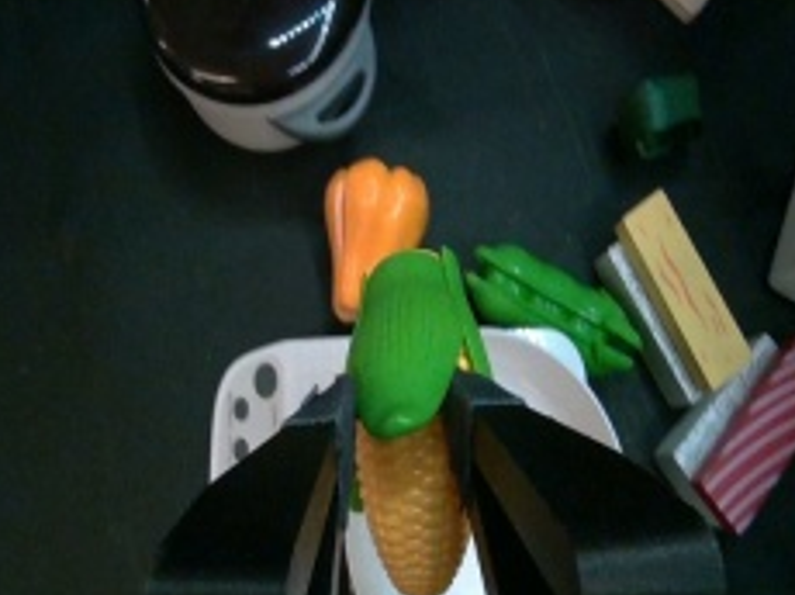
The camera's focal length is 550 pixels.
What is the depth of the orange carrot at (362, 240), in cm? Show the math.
Actual span ≈ 4.6 cm
Edges: (330, 240), (419, 240)
Span in pixels = 419 − 330 = 89 px
Distance = focal length × actual span / span in pixels = 550 × 4.6 / 89 = 28.4 cm
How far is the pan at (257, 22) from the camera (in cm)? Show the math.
Actual span ≈ 10.2 cm
Edges: (150, 20), (368, 20)
Span in pixels = 368 − 150 = 218 px
Distance = focal length × actual span / span in pixels = 550 × 10.2 / 218 = 25.7 cm
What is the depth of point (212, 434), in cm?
29.7
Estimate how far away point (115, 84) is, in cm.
33.2
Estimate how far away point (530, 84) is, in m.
0.322
